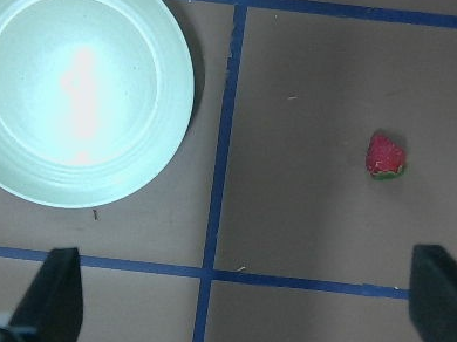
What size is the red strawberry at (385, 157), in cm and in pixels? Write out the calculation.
Physical size ≈ 3.4 cm
Edge pixels: (385, 136), (385, 178)
Size in the image = 178 - 136 = 42 px
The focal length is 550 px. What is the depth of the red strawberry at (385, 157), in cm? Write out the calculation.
Distance = focal length * physical size / size in the image = 550 * 3.4 / 42 = 44.5 cm
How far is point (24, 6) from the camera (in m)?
0.424
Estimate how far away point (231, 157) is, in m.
0.458
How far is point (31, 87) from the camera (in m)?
0.440
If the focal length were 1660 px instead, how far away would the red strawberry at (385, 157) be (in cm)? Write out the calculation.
Distance = focal length * physical size / size in the image = 1660 * 3.4 / 42 = 134.4 cm
